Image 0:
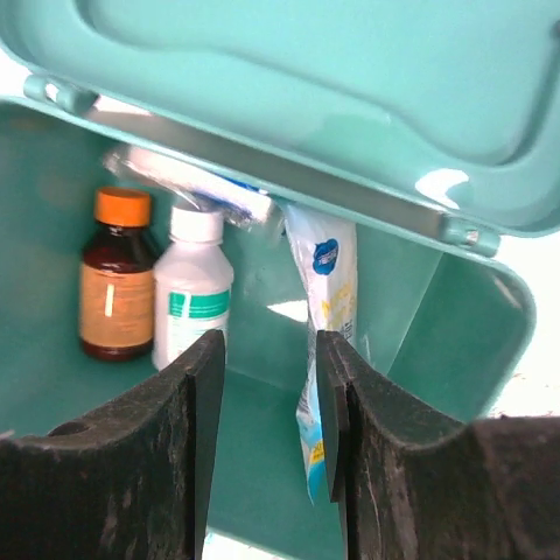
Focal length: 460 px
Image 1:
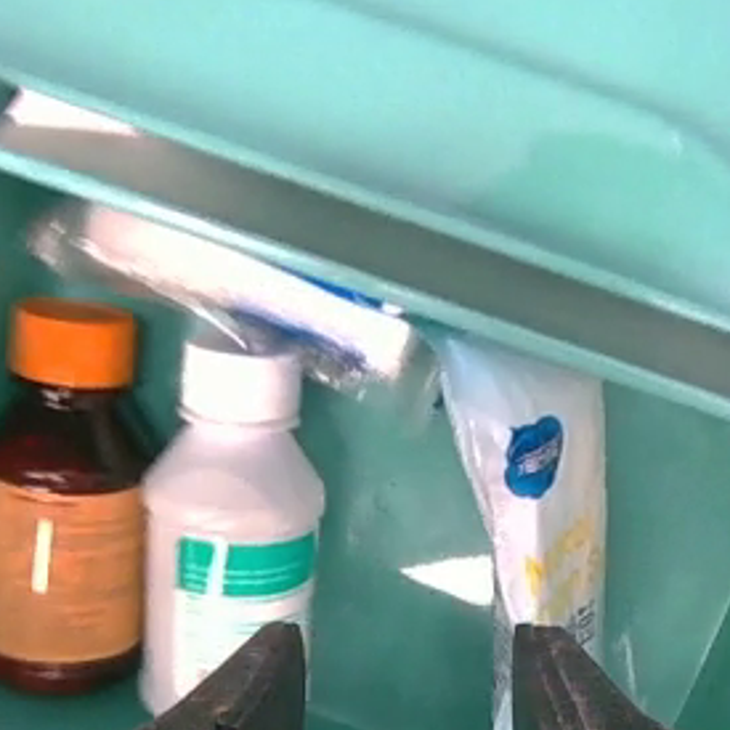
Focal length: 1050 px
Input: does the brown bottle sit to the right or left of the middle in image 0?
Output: left
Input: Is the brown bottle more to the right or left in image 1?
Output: left
